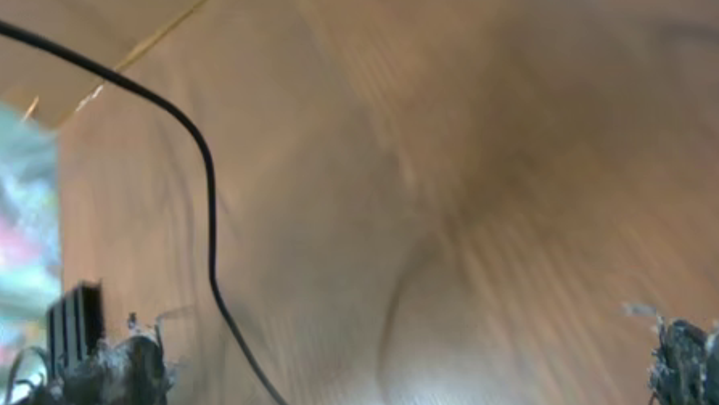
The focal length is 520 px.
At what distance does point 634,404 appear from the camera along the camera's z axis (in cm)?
32.1

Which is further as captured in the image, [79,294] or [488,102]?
[79,294]

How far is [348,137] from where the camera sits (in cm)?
53.6

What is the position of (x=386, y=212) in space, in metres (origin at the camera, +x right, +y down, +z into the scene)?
(0.026, 0.009, 0.475)

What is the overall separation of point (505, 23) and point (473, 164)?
151mm

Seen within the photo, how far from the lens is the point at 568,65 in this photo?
1.440 feet

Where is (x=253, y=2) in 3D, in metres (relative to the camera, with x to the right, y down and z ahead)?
(-0.145, -0.277, 0.724)

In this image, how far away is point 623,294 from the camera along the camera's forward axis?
34.9 cm

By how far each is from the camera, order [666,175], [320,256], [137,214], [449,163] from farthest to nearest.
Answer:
[137,214]
[320,256]
[449,163]
[666,175]

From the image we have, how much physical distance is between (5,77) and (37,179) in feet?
0.71

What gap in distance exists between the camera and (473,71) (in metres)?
0.49

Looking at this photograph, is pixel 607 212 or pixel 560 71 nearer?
pixel 607 212

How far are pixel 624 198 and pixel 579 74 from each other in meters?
0.12

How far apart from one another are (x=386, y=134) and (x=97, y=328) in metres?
0.40

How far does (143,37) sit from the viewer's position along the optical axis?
82.0cm

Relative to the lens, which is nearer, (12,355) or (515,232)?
(515,232)

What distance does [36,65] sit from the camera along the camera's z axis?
0.80 metres

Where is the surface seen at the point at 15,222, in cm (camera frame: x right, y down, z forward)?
(-63.9, 3.7, 101.0)

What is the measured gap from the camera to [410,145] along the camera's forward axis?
49.1cm

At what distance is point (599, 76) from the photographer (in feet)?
1.38

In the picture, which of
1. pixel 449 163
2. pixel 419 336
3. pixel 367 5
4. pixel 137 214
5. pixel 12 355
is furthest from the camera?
pixel 12 355

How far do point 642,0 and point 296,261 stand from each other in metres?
0.39

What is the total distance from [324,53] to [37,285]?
36.07 inches
